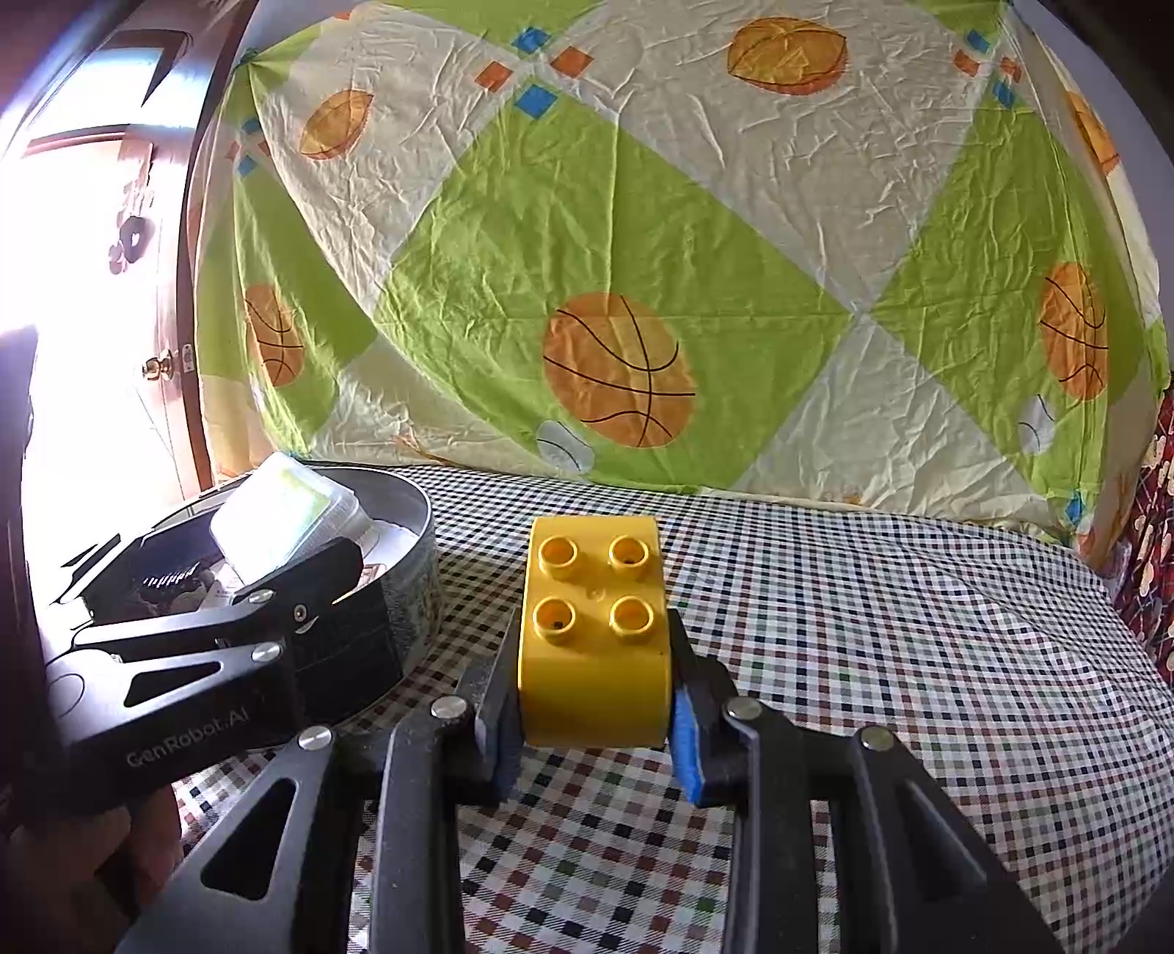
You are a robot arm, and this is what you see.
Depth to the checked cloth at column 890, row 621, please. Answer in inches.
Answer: The camera is 10.5 in from the checked cloth at column 890, row 621.
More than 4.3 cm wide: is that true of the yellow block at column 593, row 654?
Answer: Nope
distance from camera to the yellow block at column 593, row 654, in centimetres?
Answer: That's 8.9 cm.
